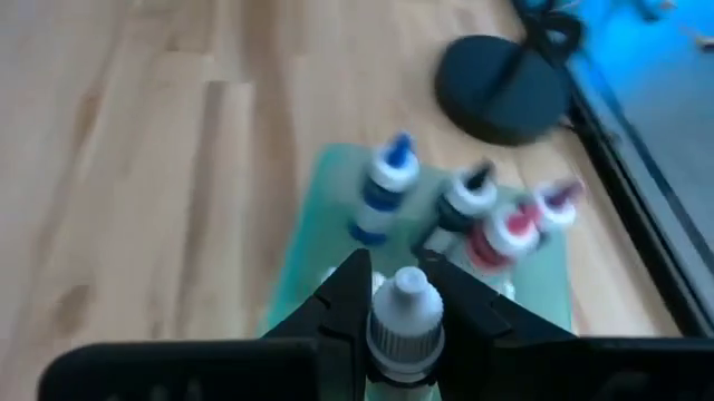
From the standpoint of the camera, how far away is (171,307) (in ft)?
0.837

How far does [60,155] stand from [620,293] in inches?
19.58

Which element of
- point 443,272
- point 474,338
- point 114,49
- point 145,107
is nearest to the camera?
point 474,338

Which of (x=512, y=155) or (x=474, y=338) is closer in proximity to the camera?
(x=474, y=338)

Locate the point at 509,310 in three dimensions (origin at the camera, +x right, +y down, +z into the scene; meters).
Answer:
(0.027, 0.020, 0.068)

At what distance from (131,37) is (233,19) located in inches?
4.28

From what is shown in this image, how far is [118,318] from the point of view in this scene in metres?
0.246

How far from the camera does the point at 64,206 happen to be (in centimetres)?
27.7

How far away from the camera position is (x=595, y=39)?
542 mm

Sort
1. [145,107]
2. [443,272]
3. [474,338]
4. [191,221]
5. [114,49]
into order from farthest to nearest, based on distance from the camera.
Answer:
[114,49] → [145,107] → [191,221] → [443,272] → [474,338]

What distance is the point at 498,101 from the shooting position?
38.2cm

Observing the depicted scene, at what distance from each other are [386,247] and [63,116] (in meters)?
0.306

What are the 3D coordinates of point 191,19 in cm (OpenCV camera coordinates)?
(-19.2, -20.5, 40.4)

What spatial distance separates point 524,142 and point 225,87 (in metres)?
0.314

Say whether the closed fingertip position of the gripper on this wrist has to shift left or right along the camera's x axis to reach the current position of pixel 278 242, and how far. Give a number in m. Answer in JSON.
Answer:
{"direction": "left", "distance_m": 0.078}

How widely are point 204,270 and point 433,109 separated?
27.8 cm

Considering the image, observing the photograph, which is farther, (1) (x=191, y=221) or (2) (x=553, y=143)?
(2) (x=553, y=143)

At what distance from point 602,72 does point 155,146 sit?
56.2cm

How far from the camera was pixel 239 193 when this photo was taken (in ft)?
1.011

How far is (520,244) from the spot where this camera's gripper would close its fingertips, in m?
0.134

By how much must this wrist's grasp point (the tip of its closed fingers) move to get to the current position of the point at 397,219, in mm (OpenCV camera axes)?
(20, -3, 211)

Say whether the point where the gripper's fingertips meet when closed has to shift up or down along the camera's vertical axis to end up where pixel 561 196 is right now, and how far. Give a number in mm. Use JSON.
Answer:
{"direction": "up", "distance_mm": 22}

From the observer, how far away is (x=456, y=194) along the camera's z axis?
0.231 meters

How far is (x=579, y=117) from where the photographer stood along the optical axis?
40.9cm

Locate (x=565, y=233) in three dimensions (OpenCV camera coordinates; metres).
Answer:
(0.194, 0.030, 0.345)

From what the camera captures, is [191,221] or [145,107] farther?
[145,107]

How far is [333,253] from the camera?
29.7 cm
